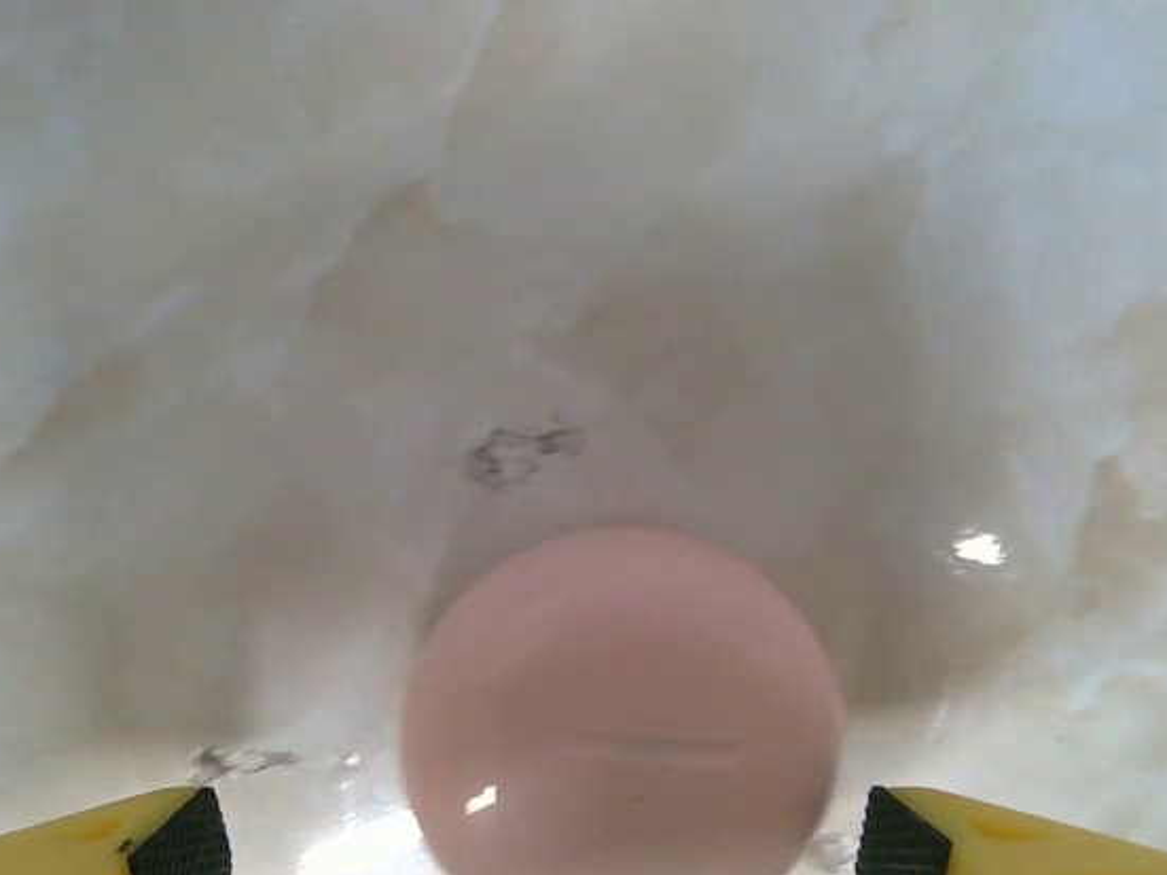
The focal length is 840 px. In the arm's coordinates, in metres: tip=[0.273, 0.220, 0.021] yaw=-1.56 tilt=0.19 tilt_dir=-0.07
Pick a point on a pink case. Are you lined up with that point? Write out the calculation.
Pink case: at (621, 727)
Going straight down, the gripper lands at: (547, 812)
Offset right in the image ≈ 0.008 m
Offset up in the image ≈ 0.010 m
Image right, in the arm's axes = (cos(yaw), sin(yaw)) = (cos(-1.56), sin(-1.56)) = (0.011, -1.000)
Image up, in the arm's axes = (-sin(yaw), cos(yaw)) = (1.000, 0.011)
Move = offset right · image right + offset up · image up = 0.008 · (0.011, -1.000) + 0.010 · (1.000, 0.011) = (0.010, -0.008) m
New position = tip + move = (0.273, 0.220) + (0.010, -0.008) = (0.283, 0.212) m
Distance to move = √(0.010² + (-0.008)²) = 0.013 m
Lined up (within 0.02 m)? 0.013 < 0.02, so yes
